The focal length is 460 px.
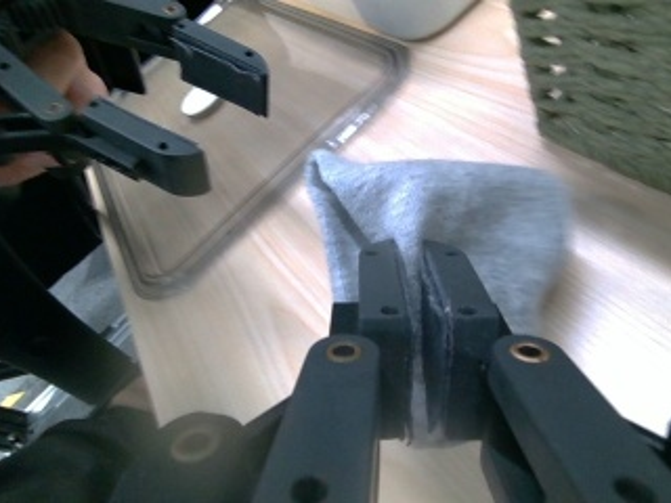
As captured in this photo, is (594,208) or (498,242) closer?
(498,242)

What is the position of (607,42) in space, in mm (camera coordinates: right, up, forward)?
(75, 58, 120)

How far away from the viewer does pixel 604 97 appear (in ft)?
0.445

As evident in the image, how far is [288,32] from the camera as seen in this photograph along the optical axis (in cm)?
34.6

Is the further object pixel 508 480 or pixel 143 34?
pixel 143 34

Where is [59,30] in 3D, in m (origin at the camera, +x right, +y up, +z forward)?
(-0.107, 0.086, 0.184)

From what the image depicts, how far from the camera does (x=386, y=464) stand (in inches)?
5.69

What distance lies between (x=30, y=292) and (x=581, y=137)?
447 mm

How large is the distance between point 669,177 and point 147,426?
0.316m

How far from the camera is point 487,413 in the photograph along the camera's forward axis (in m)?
0.074

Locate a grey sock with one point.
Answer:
[449, 225]

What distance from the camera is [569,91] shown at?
0.480ft

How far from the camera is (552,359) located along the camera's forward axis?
65 mm

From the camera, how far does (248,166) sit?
0.905 ft

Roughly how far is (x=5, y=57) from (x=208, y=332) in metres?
0.129

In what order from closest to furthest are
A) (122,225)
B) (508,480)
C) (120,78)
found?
(508,480) < (120,78) < (122,225)

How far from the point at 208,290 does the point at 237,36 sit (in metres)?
0.257

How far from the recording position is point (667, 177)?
0.136 metres
